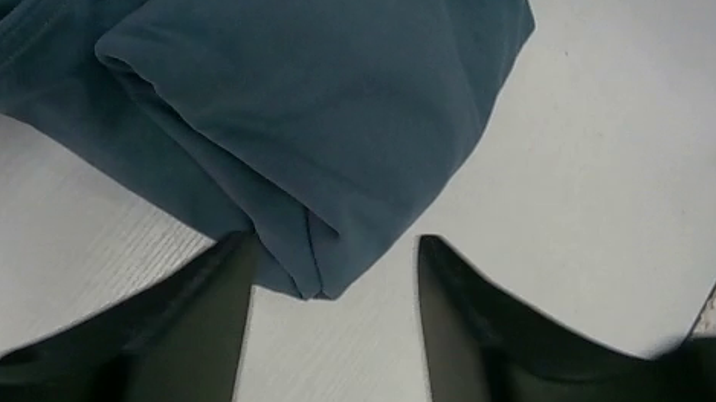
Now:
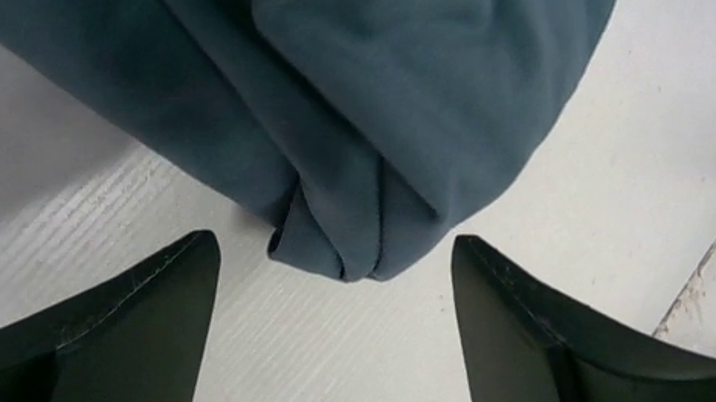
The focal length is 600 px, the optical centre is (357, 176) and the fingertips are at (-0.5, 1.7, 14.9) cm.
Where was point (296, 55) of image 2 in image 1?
[220, 141]
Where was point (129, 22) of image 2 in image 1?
[128, 124]
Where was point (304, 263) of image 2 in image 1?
[271, 284]
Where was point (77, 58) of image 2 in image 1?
[99, 147]
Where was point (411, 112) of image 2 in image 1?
[309, 166]
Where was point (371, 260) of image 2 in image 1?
[314, 279]
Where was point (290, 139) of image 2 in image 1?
[236, 192]
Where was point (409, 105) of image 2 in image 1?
[307, 162]
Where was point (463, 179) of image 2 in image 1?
[355, 207]
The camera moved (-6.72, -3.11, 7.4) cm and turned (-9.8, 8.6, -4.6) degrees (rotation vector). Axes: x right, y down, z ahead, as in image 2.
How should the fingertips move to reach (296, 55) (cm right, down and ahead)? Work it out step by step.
Match in image 1: (220, 141)
Lens distortion: small
Without the rotation = (220, 141) rotated by (9.8, -8.6, 4.6) degrees = (124, 16)
Parallax in x = 124 − 296 = -172 px
Pixels from centre = 124 − 357 = -233 px
Depth = (focal length × move right − pixels from centre × move ahead) / parallax = (600 × (-6.72) − (-233) × 7.4) / (-172) = (-4032 − (-1724.2)) / (-172) = -2307.8 / (-172) = 13.4 cm
Right of the camera = (x − centre x) × depth / focal length = (296 − 357) × 13.4 / 600 = -1.4 cm
Down from the camera = (y − centre y) × depth / focal length = (55 − 176) × 13.4 / 600 = -2.7 cm
From the fingertips = (right, down, depth) − fingertips = (-1.4, -2.7, 13.4) − (-0.5, 1.7, 14.9) = (-0.9, -4.4, -1.5) cm
Between the fingers? no
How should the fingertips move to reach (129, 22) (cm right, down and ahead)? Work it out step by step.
Match in image 1: (128, 124)
Lens distortion: small
Without the rotation = (128, 124) rotated by (9.8, -8.6, 4.6) degrees = (17, -14)
Parallax in x = 17 − 129 = -112 px
Pixels from centre = 17 − 357 = -340 px
Depth = (focal length × move right − pixels from centre × move ahead) / parallax = (600 × (-6.72) − (-340) × 7.4) / (-112) = (-4032 − (-2516)) / (-112) = -1516 / (-112) = 13.5 cm
Right of the camera = (x − centre x) × depth / focal length = (129 − 357) × 13.5 / 600 = -5.1 cm
Down from the camera = (y − centre y) × depth / focal length = (22 − 176) × 13.5 / 600 = -3.5 cm
From the fingertips = (right, down, depth) − fingertips = (-5.1, -3.5, 13.5) − (-0.5, 1.7, 14.9) = (-4.6, -5.2, -1.4) cm
Between the fingers? no
